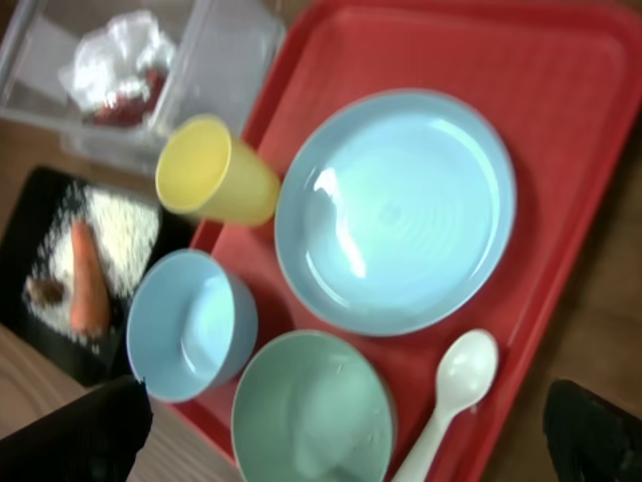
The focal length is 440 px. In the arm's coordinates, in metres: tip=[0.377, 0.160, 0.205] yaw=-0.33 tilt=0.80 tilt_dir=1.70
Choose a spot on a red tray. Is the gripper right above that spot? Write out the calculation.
Red tray: at (549, 64)
Going straight down, the gripper lands at: (478, 375)
Error right in the picture ≈ 0.065 m
Error up in the picture ≈ 0.212 m
Picture right, in the arm's axes = (cos(yaw), sin(yaw)) = (cos(-0.33), sin(-0.33)) = (0.946, -0.324)
Picture up, in the arm's axes = (-sin(yaw), cos(yaw)) = (0.324, 0.946)
Move = error right * picture right + error up * picture up = 0.065 * (0.946, -0.324) + 0.212 * (0.324, 0.946) = (0.130, 0.179) m
Target = tip + move = (0.377, 0.160) + (0.130, 0.179) = (0.507, 0.339) m
Length of the move = sqrt(0.130^2 + 0.179^2) = 0.221 m
Lined up (within 0.02 m)? 0.221 >= 0.02, so no
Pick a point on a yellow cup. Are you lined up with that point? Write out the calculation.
Yellow cup: at (197, 169)
Going straight down, the gripper lands at: (478, 375)
Error right in the picture ≈ -0.211 m
Error up in the picture ≈ 0.161 m
Picture right, in the arm's axes = (cos(yaw), sin(yaw)) = (cos(-0.33), sin(-0.33)) = (0.946, -0.324)
Picture up, in the arm's axes = (-sin(yaw), cos(yaw)) = (0.324, 0.946)
Move = error right * picture right + error up * picture up = -0.211 * (0.946, -0.324) + 0.161 * (0.324, 0.946) = (-0.147, 0.221) m
Target = tip + move = (0.377, 0.160) + (-0.147, 0.221) = (0.230, 0.381) m
Length of the move = sqrt((-0.147)^2 + 0.221^2) = 0.265 m
Lined up (within 0.02 m)? 0.265 >= 0.02, so no
